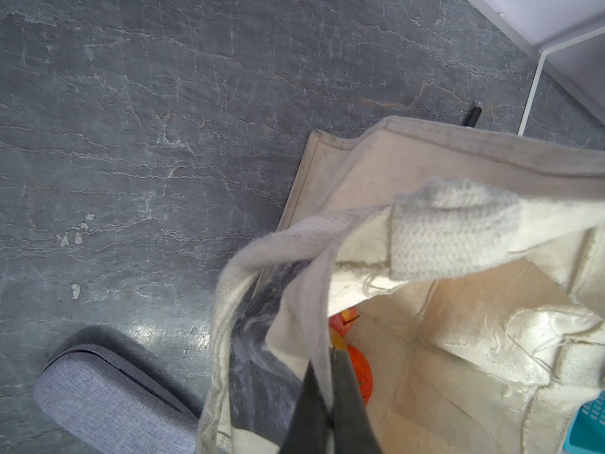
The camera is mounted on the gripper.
Length of the straight line joining the surface at (397, 51) and the surface at (499, 328)? Measure in cm. Answer in JSON. Answer: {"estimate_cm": 33.3}
The surface at (49, 334) vs the surface at (397, 51): is the first one nearer the camera? Answer in JSON. Answer: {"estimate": true}
How far does the camera sit from the surface at (372, 348)? Measure in cm. Answer in JSON. Answer: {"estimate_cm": 33.0}
